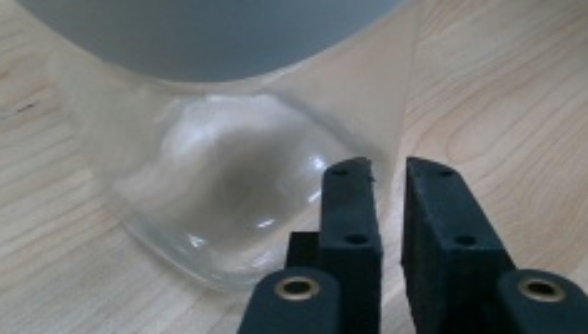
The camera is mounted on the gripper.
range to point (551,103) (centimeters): 23.1
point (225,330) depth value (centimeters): 17.7
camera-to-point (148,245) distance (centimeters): 19.4
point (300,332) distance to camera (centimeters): 6.3
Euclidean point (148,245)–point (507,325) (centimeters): 15.0
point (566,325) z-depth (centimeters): 6.2
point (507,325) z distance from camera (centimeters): 6.6
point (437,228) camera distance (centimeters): 8.2
